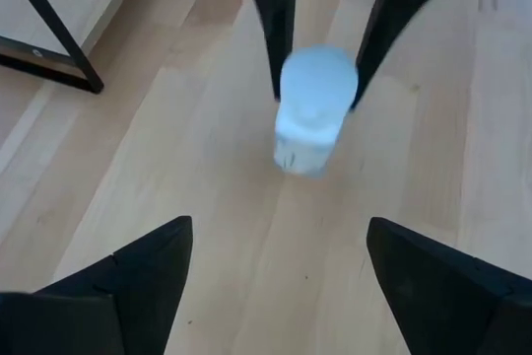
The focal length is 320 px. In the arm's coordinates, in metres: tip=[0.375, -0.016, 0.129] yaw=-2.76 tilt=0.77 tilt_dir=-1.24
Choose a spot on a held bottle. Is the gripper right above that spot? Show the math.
Held bottle: pixel (313, 106)
Spot straight below the gripper: (257, 282)
Gap right in the image ≈ 0.022 m
Gap up in the image ≈ 0.071 m
Image right, in the arm's axes = (cos(yaw), sin(yaw)) = (cos(-2.76), sin(-2.76)) = (-0.928, -0.372)
Image up, in the arm's axes = (-sin(yaw), cos(yaw)) = (0.372, -0.928)
Move = gap right · image right + gap up · image up = 0.022 · (-0.928, -0.372) + 0.071 · (0.372, -0.928) = (0.006, -0.074) m
Target = tip + move = (0.375, -0.016) + (0.006, -0.074) = (0.381, -0.090) m
Length of the move = √(0.006² + (-0.074)²) = 0.074 m
Lined up (within 0.02 m)? 0.074 ≥ 0.02, so no
